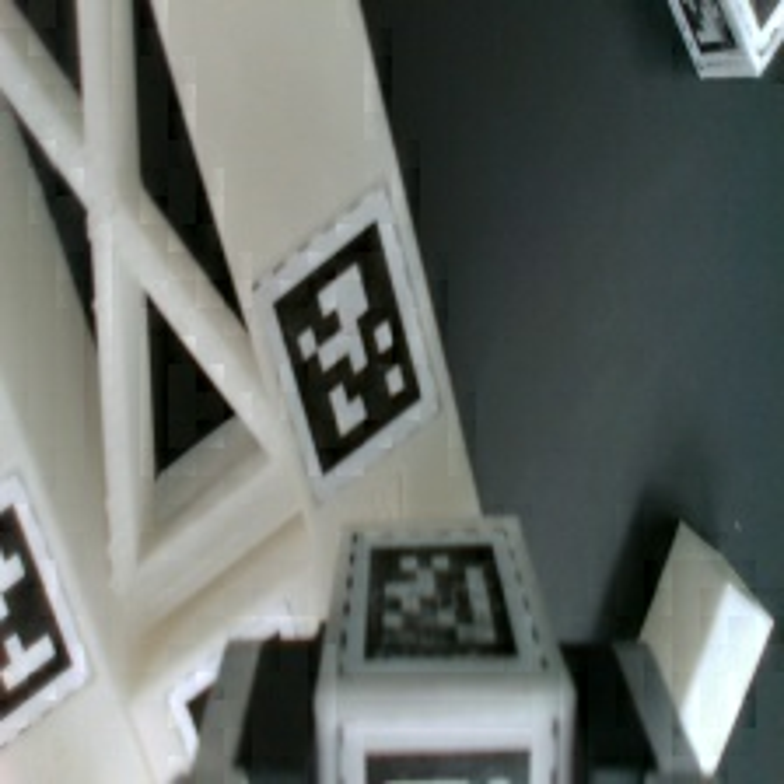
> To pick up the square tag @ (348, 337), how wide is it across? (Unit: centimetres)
roughly 2.4 cm
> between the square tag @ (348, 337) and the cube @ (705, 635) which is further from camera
the cube
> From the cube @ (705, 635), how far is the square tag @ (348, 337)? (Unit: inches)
roughly 6.3 in
